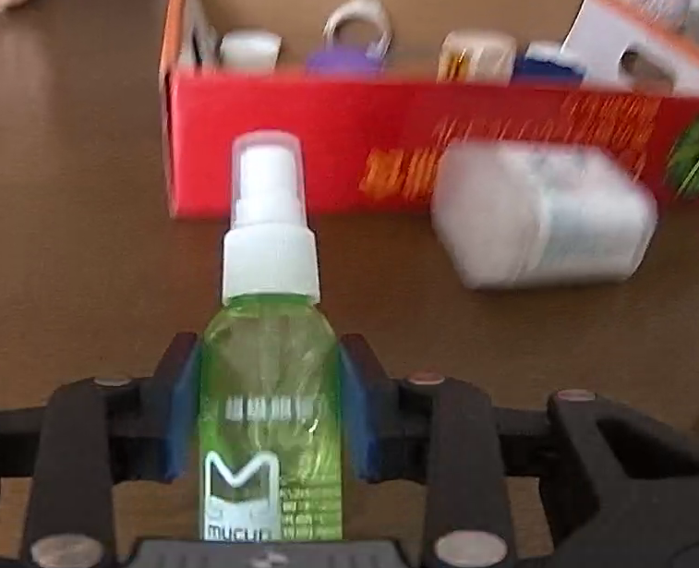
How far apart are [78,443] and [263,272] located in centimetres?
6.9

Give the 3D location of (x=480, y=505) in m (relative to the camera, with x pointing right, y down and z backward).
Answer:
(0.015, 0.025, -0.074)

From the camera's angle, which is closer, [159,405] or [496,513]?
[496,513]

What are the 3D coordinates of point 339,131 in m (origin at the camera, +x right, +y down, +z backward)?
(-0.004, -0.065, -0.291)

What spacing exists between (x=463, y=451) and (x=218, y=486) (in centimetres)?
6.5

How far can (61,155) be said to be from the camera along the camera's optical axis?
0.339m

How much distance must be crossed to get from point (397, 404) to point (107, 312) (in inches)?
6.72

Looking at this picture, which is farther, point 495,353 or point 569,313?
point 569,313

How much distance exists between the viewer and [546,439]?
9.9 centimetres

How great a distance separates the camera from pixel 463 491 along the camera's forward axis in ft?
0.254

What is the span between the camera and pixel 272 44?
46.0 cm

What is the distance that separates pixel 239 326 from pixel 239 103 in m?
0.160

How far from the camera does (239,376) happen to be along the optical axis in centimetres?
13.6

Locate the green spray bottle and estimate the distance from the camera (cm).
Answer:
(271, 395), 13.5 cm

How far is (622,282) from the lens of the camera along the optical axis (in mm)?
300

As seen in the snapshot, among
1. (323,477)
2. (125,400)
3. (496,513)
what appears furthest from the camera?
(323,477)

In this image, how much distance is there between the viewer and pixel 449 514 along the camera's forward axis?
0.073 metres

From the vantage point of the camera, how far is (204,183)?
296mm
